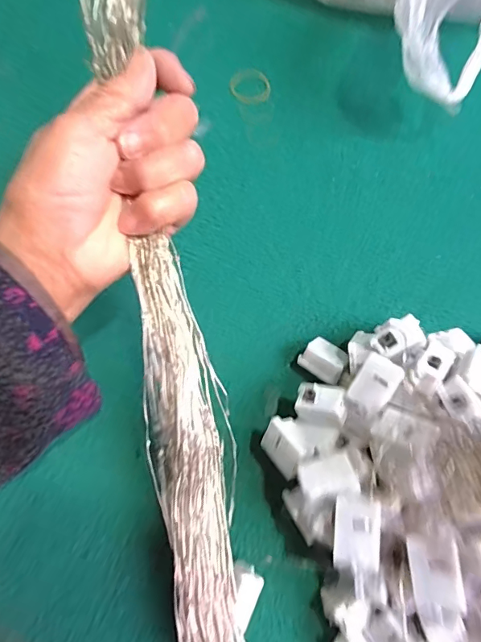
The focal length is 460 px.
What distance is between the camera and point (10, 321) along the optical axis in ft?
0.692

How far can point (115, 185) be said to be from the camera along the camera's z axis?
9.19 inches

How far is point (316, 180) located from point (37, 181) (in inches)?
7.70

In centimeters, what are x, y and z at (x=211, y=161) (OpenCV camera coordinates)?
(-2.1, -11.6, 34.5)

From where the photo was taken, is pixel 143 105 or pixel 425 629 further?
pixel 143 105

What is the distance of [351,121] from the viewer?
352 mm

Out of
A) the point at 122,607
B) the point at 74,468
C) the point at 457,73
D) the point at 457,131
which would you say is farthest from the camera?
the point at 457,131

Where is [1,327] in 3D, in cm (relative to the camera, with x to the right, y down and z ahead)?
(-10.4, 0.3, 20.9)

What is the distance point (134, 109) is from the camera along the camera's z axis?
22.9cm

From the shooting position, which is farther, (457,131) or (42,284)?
(457,131)

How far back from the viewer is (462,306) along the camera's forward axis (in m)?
0.290

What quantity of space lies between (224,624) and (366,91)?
36.9cm

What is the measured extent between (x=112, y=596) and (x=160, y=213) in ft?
0.665

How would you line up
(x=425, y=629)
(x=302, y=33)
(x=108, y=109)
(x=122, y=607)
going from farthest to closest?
(x=302, y=33)
(x=122, y=607)
(x=108, y=109)
(x=425, y=629)

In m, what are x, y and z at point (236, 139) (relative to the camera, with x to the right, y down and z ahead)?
(-0.002, -0.135, 0.354)

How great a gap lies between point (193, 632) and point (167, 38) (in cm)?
42.1

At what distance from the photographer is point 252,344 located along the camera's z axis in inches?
11.41

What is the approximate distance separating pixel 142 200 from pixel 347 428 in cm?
15.5

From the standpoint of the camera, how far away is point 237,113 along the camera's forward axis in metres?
0.363

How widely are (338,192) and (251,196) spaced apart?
6.2 centimetres

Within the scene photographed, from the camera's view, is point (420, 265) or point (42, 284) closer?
point (42, 284)

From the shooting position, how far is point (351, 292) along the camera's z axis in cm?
30.2

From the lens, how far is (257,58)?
38.7 cm
